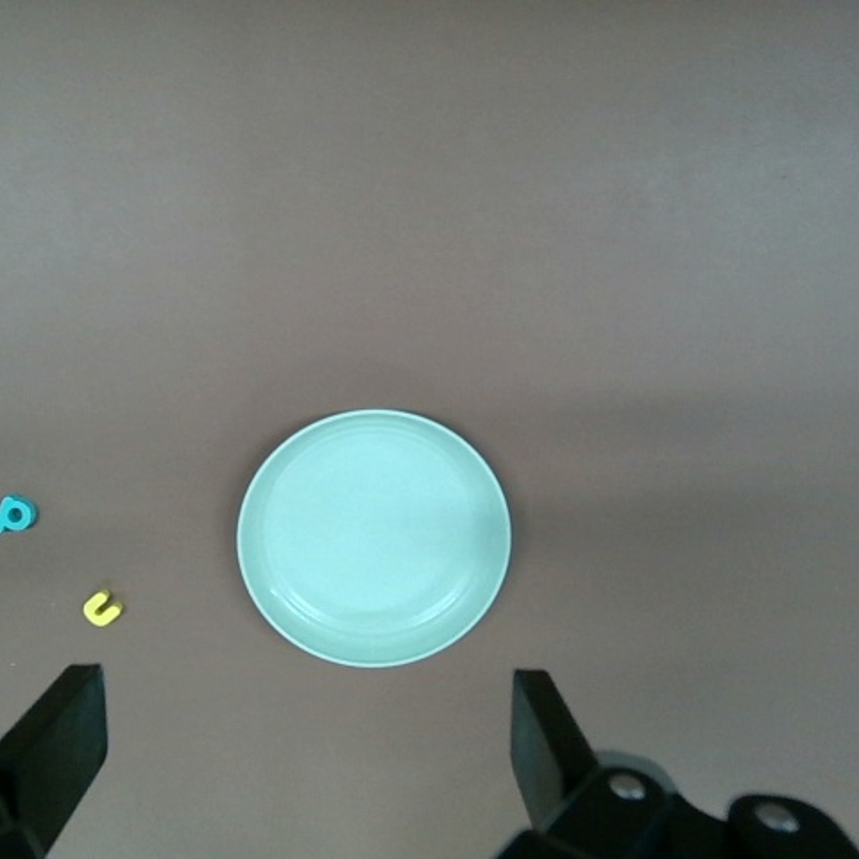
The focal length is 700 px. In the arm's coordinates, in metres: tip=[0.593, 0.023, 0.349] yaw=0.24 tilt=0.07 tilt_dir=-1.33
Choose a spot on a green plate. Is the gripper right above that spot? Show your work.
Green plate: at (374, 535)
Spot straight below the gripper: (340, 429)
Offset right in the image ≈ 0.024 m
Offset up in the image ≈ -0.083 m
Image right, in the arm's axes = (cos(yaw), sin(yaw)) = (cos(0.24), sin(0.24)) = (0.971, 0.238)
Image up, in the arm's axes = (-sin(yaw), cos(yaw)) = (-0.238, 0.971)
Move = offset right × image right + offset up × image up = 0.024 × (0.971, 0.238) + (-0.083) × (-0.238, 0.971) = (0.043, -0.075) m
New position = tip + move = (0.593, 0.023) + (0.043, -0.075) = (0.636, -0.052) m
Distance to move = √(0.043² + (-0.075)²) = 0.086 m
Lined up (within 0.02 m)? 0.086 ≥ 0.02, so no
